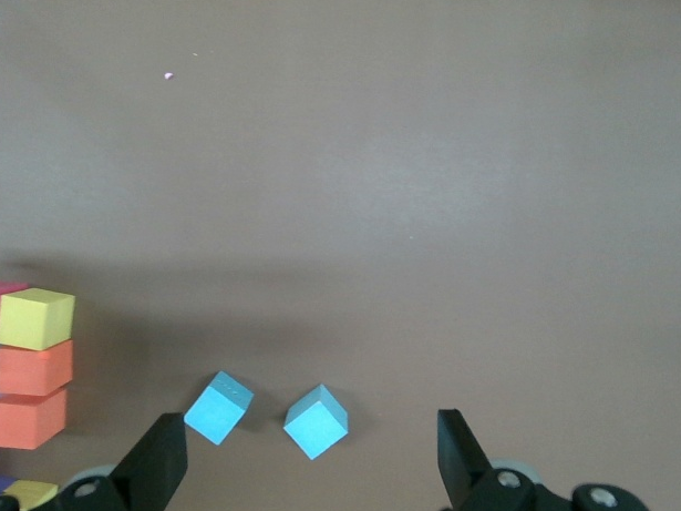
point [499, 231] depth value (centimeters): 59.2
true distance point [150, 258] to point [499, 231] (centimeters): 48.7
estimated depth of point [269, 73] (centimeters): 57.6
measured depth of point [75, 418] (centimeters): 61.4
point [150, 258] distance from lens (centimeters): 59.5
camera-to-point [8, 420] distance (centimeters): 54.6
